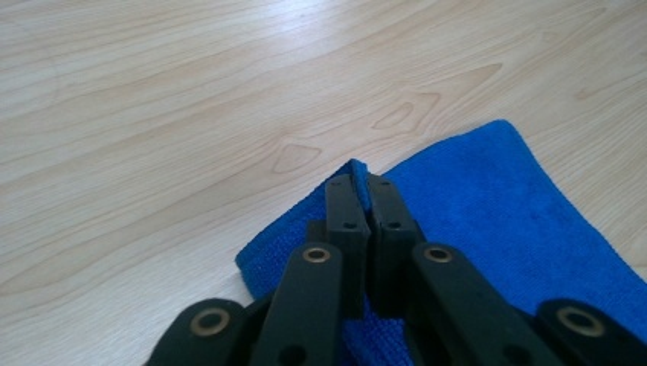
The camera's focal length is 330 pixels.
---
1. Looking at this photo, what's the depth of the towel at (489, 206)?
19.0 centimetres.
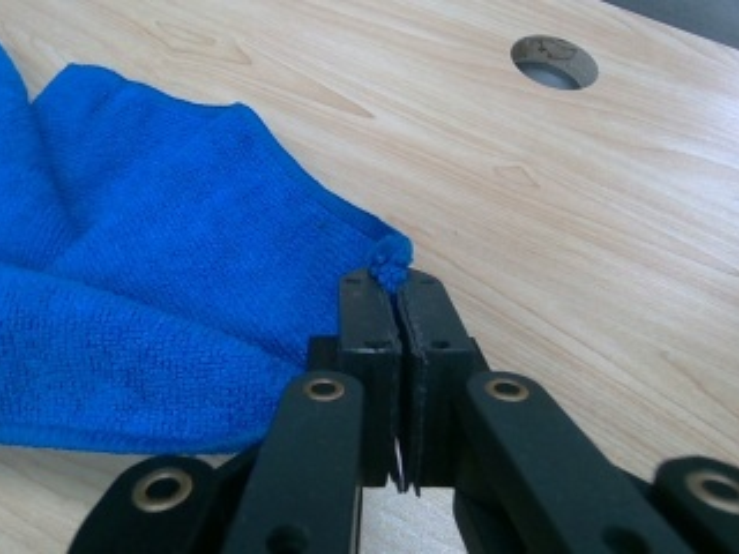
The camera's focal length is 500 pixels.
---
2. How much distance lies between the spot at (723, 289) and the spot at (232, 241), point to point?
20.0 centimetres.
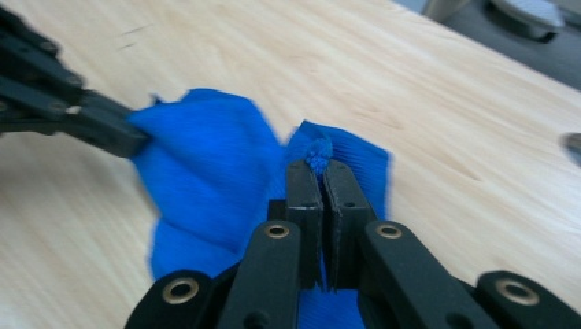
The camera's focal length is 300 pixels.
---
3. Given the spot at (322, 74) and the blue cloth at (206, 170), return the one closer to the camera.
The blue cloth at (206, 170).
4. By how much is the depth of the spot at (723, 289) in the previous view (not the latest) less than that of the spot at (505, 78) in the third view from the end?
3.5 centimetres.
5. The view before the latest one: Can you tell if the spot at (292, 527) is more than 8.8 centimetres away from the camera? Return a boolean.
False
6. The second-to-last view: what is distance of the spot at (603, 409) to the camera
17.8 centimetres.
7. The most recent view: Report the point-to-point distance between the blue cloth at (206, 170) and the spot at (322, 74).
16.8 centimetres.
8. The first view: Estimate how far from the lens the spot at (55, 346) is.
12.6 centimetres.
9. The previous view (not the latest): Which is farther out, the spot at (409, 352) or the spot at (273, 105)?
The spot at (273, 105).
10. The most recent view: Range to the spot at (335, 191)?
8.8 centimetres.
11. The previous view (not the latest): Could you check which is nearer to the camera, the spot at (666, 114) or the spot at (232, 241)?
The spot at (232, 241).
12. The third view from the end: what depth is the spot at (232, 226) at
16.0 centimetres.
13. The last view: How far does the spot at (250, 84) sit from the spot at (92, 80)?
13.9 centimetres.
